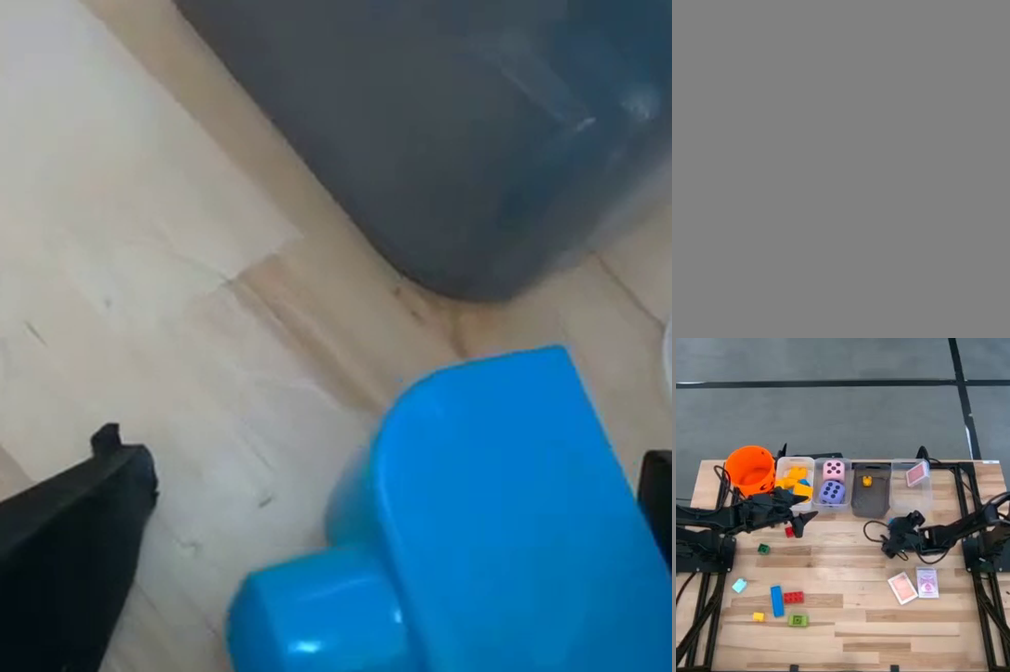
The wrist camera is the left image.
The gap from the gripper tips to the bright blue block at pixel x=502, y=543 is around 3.2 cm.
